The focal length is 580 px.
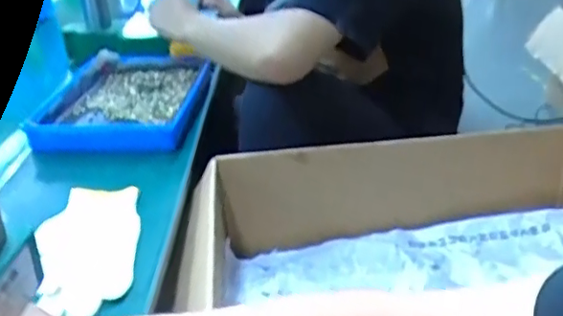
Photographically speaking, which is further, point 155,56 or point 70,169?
point 155,56

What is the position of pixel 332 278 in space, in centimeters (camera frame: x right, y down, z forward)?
(7.2, 16.8, 81.1)

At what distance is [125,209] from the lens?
716 millimetres

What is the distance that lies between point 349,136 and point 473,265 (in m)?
0.509

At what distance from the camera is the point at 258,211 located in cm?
90.1

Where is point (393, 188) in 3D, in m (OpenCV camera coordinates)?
(0.176, 0.048, 0.916)

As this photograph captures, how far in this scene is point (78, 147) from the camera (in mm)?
880

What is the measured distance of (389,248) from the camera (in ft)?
2.724

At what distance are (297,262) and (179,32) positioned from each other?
1.630 feet

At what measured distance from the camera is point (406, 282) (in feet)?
2.594

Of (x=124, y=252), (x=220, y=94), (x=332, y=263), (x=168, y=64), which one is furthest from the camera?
(x=168, y=64)

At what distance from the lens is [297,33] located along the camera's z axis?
3.205ft

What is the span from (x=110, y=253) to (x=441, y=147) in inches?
19.11

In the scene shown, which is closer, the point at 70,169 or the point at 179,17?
the point at 70,169

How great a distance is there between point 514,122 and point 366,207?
591 mm

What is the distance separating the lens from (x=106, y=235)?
672mm

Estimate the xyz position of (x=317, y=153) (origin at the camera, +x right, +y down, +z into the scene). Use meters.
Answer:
(0.052, -0.006, 0.846)

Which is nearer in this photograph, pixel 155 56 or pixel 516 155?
pixel 516 155

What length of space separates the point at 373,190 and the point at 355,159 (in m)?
0.078

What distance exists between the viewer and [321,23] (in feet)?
2.933

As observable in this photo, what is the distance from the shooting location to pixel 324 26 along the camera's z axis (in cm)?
90.1

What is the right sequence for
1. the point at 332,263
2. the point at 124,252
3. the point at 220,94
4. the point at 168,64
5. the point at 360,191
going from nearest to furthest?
the point at 124,252, the point at 332,263, the point at 360,191, the point at 220,94, the point at 168,64

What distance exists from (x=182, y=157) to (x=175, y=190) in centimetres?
7.8
